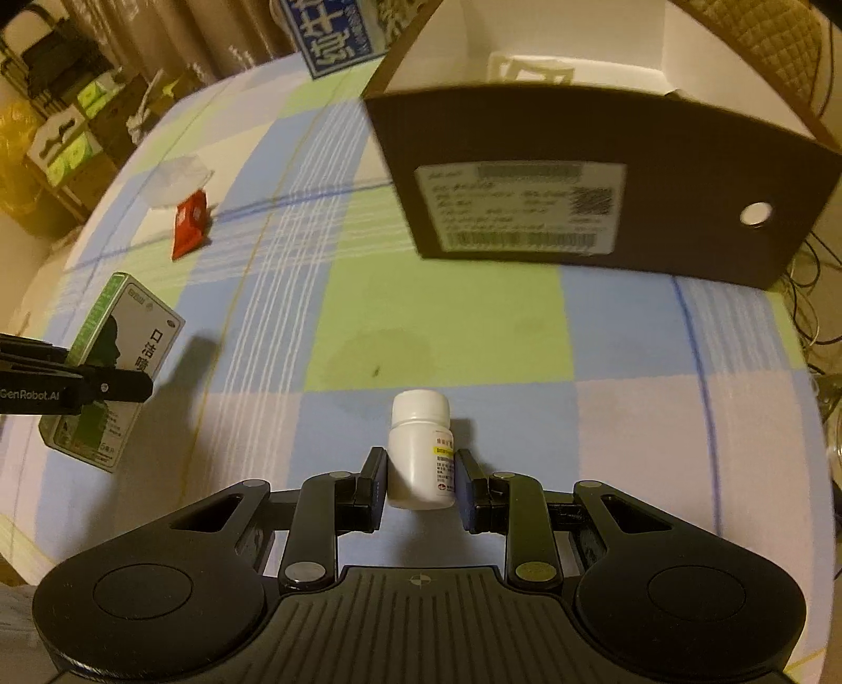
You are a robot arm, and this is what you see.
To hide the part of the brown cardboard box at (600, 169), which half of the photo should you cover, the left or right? right
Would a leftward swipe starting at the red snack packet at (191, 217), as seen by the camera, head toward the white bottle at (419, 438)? no
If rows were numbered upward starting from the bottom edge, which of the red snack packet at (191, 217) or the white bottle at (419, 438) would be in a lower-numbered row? the white bottle
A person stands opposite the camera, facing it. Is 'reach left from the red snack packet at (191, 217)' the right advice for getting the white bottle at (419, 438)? yes
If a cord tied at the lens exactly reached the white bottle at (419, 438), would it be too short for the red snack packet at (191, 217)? yes
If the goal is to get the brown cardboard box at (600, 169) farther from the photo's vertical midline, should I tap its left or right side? left
